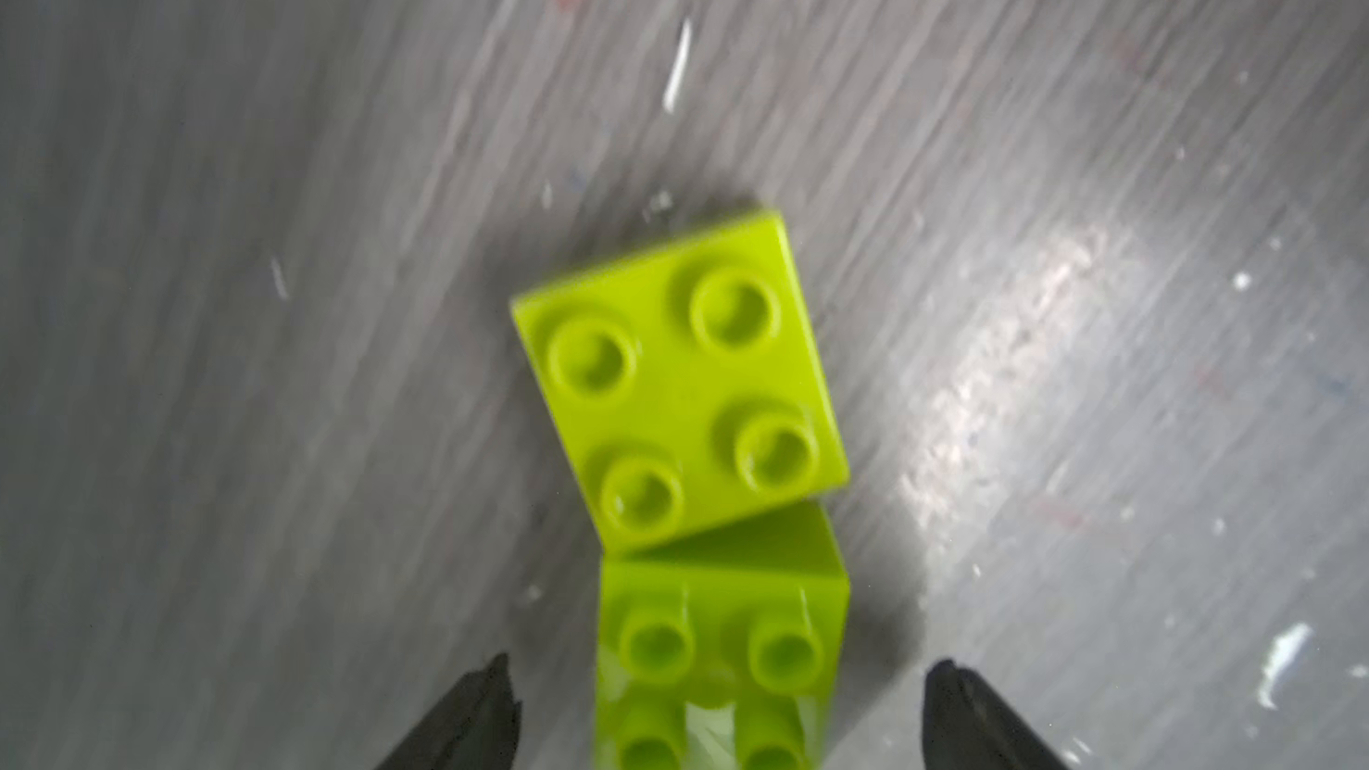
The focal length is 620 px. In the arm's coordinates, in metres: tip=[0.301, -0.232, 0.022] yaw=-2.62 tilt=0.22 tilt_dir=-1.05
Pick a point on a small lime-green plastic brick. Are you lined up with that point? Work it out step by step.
Small lime-green plastic brick: pixel (725, 573)
Where the gripper would land: (707, 709)
Offset right in the picture: about 0.002 m
Offset up in the picture: about 0.030 m
Picture right, in the arm's axes = (cos(yaw), sin(yaw)) = (cos(-2.62), sin(-2.62)) = (-0.867, -0.498)
Picture up, in the arm's axes = (-sin(yaw), cos(yaw)) = (0.498, -0.867)
Move = offset right * picture right + offset up * picture up = 0.002 * (-0.867, -0.498) + 0.030 * (0.498, -0.867) = (0.013, -0.027) m
Goal = tip + move = (0.301, -0.232) + (0.013, -0.027) = (0.314, -0.259) m
Length of the move = sqrt(0.013^2 + (-0.027)^2) = 0.030 m
Lined up (within 0.02 m)? 0.030 >= 0.02, so no
